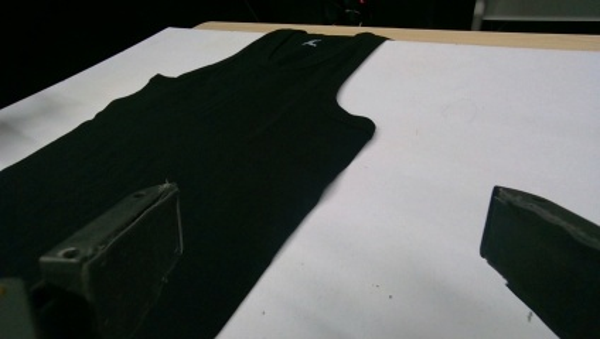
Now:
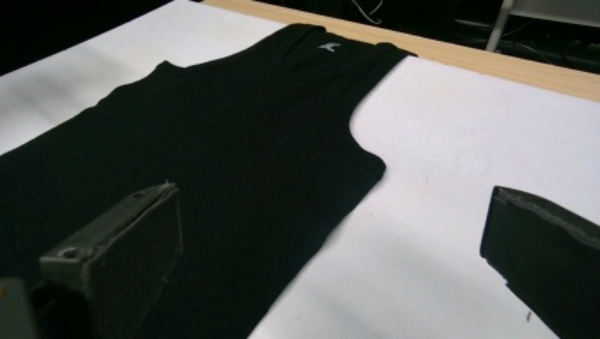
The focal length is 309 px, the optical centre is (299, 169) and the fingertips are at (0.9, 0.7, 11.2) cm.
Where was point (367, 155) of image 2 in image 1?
[356, 119]
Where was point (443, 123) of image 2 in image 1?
[426, 85]
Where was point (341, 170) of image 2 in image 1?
[332, 134]
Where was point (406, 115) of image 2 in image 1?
[390, 84]
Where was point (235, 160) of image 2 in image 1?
[229, 140]
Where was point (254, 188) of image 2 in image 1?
[248, 160]
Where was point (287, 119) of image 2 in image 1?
[277, 102]
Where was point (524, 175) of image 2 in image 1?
[510, 116]
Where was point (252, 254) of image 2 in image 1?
[251, 215]
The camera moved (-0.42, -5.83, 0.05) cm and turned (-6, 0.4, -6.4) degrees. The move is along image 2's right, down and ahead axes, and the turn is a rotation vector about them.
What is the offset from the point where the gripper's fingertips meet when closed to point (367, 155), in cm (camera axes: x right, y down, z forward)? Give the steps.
Match in image 1: (356, 119)
Lens distortion: small
With the camera's turn undone = (356, 119) rotated by (6, -0.4, 6.4) degrees = (362, 92)
Parallax in y = 92 - 155 = -63 px
Pixels from centre = 92 - 169 = -77 px
Depth = (focal length × move down - pixels from centre × move ahead) / parallax = (309 × (-5.83) - (-77) × 0.05) / (-63) = (-1801.47 - (-3.85)) / (-63) = -1797.62 / (-63) = 28.5 cm
Right of the camera = (x - centre x) × depth / focal length = (367 - 299) × 28.5 / 309 = 6.3 cm
Down from the camera = (y - centre y) × depth / focal length = (155 - 169) × 28.5 / 309 = -1.3 cm
Offset = (right, down, depth) - fingertips = (6.3, -1.3, 28.5) - (0.9, 0.7, 11.2) = (5.4, -2.0, 17.3) cm
Between the fingers? no
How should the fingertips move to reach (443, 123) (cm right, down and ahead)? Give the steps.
Match in image 1: (426, 85)
Lens distortion: small
With the camera's turn undone = (426, 85) rotated by (6, -0.4, 6.4) degrees = (438, 65)
Parallax in y = 65 - 123 = -58 px
Pixels from centre = 65 - 169 = -104 px
Depth = (focal length × move down - pixels from centre × move ahead) / parallax = (309 × (-5.83) - (-104) × 0.05) / (-58) = (-1801.47 - (-5.2)) / (-58) = -1796.27 / (-58) = 31.0 cm
Right of the camera = (x - centre x) × depth / focal length = (443 - 299) × 31.0 / 309 = 14.4 cm
Down from the camera = (y - centre y) × depth / focal length = (123 - 169) × 31.0 / 309 = -4.6 cm
Offset = (right, down, depth) - fingertips = (14.4, -4.6, 31.0) - (0.9, 0.7, 11.2) = (13.5, -5.3, 19.8) cm
Between the fingers? no
